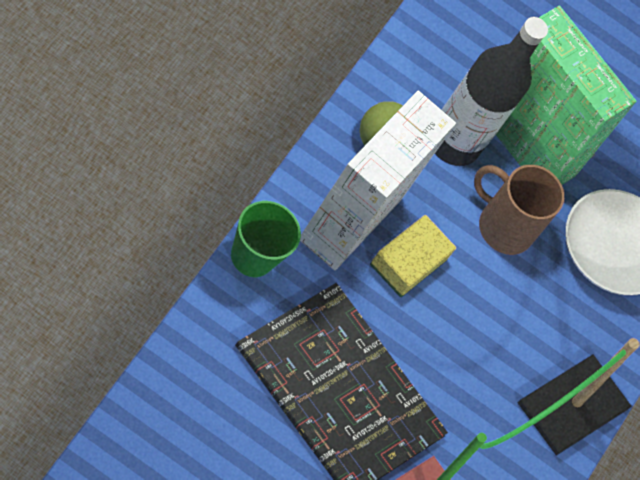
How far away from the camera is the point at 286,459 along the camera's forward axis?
11.244 feet

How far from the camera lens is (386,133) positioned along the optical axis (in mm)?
3425

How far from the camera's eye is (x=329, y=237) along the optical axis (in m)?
3.520

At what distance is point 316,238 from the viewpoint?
11.616ft

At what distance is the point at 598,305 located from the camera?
365.9 centimetres

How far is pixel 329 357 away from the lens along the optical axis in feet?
11.462

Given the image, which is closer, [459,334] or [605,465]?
[459,334]

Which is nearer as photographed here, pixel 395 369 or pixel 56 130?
pixel 395 369

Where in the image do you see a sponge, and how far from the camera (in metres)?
[412, 256], 3.564 metres

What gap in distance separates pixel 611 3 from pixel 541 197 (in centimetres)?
38.4

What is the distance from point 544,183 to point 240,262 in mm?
420

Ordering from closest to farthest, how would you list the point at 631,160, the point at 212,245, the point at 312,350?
the point at 312,350 → the point at 631,160 → the point at 212,245

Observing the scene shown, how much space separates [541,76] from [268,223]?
40.2 cm

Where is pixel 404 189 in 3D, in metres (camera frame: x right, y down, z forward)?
(0.107, -0.064, 3.549)

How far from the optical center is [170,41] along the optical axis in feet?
15.150

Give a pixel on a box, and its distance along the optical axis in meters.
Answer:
(565, 103), 3.574 meters

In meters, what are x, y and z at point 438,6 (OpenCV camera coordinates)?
(0.161, -0.317, 3.794)

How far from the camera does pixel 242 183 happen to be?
178.72 inches

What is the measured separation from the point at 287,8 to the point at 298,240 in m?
1.300
